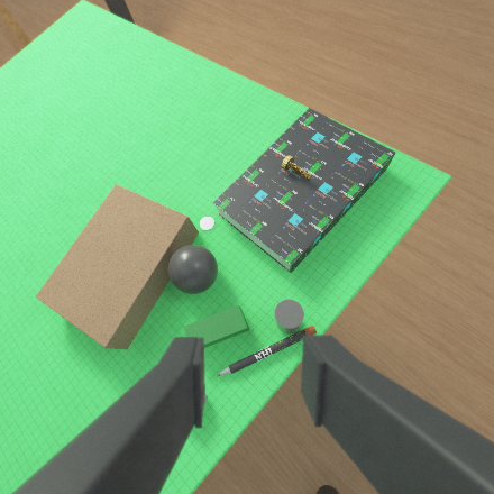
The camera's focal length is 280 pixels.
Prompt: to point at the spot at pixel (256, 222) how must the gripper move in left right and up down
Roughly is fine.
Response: Lining up the fingers on the spot at pixel (256, 222) means moving them 3 centimeters to the right and 4 centimeters up.

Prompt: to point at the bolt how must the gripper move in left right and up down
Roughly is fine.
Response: Lining up the fingers on the bolt means moving them 9 centimeters to the right and 11 centimeters up.

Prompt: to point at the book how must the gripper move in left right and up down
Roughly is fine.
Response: Lining up the fingers on the book means moving them 9 centimeters to the right and 7 centimeters up.

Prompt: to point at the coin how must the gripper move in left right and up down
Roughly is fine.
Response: Lining up the fingers on the coin means moving them 4 centimeters to the left and 3 centimeters up.

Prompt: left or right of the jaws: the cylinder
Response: The cylinder lies to the gripper's right.

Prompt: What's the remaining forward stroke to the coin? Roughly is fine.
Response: Measured along the approach axis, the fingertips are short of the coin by 34 centimeters.

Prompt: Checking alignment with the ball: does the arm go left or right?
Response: The lateral correction needed for the ball is to the left.

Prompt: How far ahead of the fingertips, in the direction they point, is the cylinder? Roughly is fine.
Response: The forward distance from the fingertips along the gripper's pointing direction to the cylinder is 18 centimeters.

